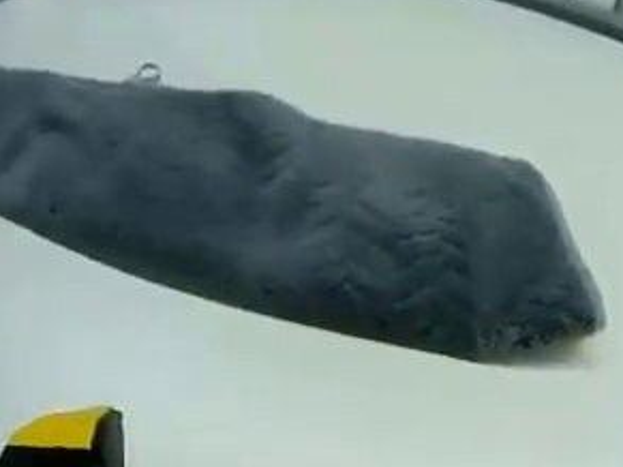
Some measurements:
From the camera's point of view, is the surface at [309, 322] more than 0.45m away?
No.

